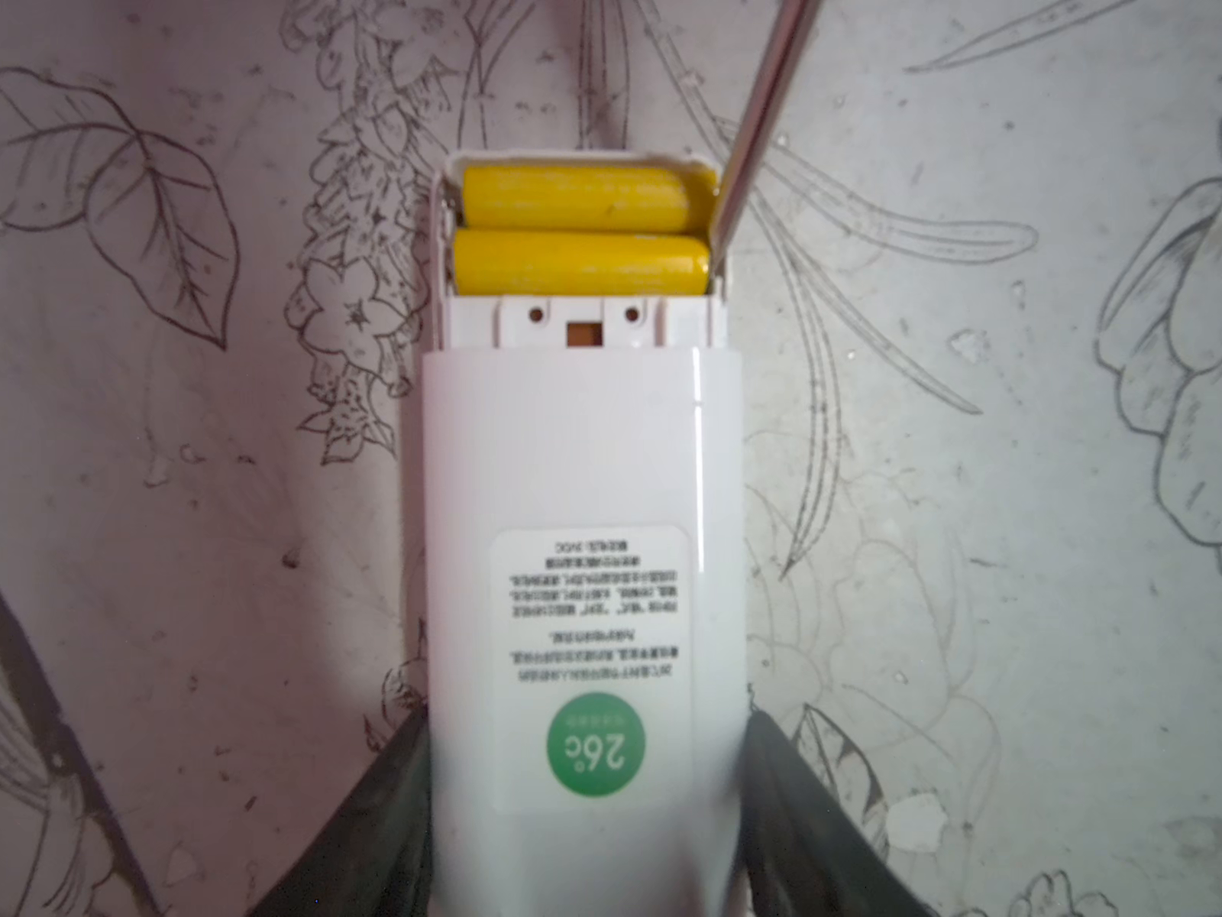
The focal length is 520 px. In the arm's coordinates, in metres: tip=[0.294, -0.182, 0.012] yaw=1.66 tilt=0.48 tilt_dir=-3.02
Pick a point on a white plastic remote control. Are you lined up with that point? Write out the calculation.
White plastic remote control: pixel (583, 476)
Where the gripper would land: (584, 746)
Error right in the image: about 0.000 m
Error up in the image: about 0.047 m
Image right, in the arm's axes = (cos(yaw), sin(yaw)) = (cos(1.66), sin(1.66)) = (-0.089, 0.996)
Image up, in the arm's axes = (-sin(yaw), cos(yaw)) = (-0.996, -0.089)
Move = error right * image right + error up * image up = 0.000 * (-0.089, 0.996) + 0.047 * (-0.996, -0.089) = (-0.047, -0.004) m
Target = tip + move = (0.294, -0.182) + (-0.047, -0.004) = (0.247, -0.186) m
Distance to move = sqrt((-0.047)^2 + (-0.004)^2) = 0.047 m
Lined up (within 0.02 m)? 0.047 >= 0.02, so no
